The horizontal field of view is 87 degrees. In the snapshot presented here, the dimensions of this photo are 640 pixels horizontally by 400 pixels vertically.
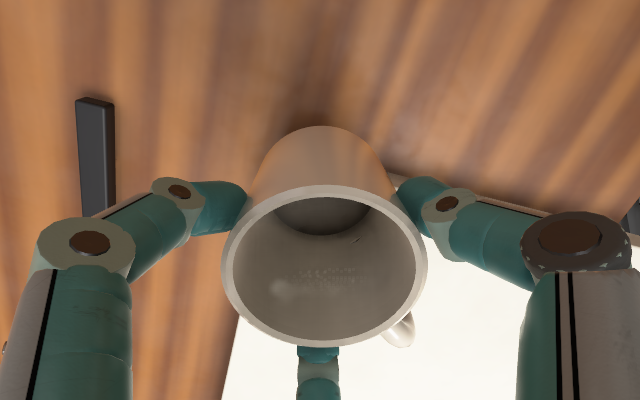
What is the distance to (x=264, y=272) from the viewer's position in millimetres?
144

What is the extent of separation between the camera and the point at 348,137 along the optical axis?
0.496 feet

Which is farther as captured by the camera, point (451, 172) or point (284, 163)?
point (451, 172)

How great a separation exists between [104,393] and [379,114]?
19.5 cm

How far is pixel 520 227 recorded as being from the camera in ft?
0.253

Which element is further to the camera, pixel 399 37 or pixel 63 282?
pixel 399 37

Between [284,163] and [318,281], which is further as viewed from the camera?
[318,281]

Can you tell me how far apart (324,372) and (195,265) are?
16.8 centimetres

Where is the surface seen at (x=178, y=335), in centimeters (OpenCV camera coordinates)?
(-12.8, 12.2, 30.5)

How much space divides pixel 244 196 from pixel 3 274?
0.279 meters

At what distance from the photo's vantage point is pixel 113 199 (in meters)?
0.234

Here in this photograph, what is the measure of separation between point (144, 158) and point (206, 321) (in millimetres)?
153

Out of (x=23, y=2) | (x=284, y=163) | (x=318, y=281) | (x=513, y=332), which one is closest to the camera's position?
(x=284, y=163)

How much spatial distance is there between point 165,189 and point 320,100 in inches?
5.20

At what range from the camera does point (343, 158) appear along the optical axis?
4.78 inches

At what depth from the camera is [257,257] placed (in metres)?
0.144

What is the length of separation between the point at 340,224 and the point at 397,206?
84 millimetres

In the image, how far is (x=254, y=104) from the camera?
0.688ft

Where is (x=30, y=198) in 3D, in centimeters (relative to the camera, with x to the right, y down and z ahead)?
(-20.5, -0.1, 23.9)

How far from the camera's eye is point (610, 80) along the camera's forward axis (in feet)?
0.671

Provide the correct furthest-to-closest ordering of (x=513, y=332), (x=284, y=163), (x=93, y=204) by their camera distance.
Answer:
(x=513, y=332) → (x=93, y=204) → (x=284, y=163)

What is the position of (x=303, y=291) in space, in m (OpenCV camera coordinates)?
(-0.007, 0.041, 0.150)

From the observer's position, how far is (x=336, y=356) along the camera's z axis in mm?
140
